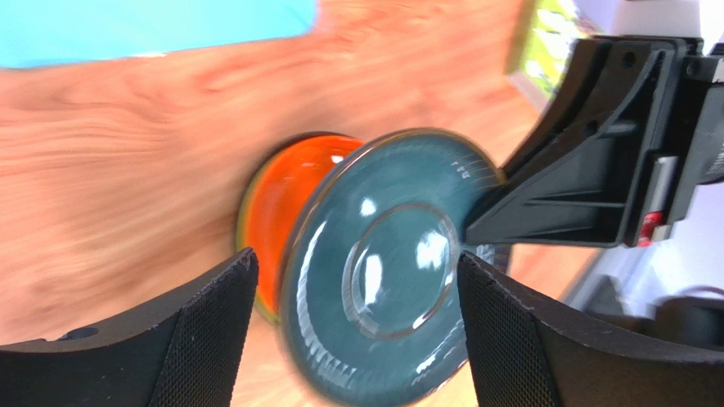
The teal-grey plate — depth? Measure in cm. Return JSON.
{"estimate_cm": 19.5}
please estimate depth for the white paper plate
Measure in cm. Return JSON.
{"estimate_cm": null}
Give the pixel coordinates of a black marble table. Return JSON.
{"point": null}
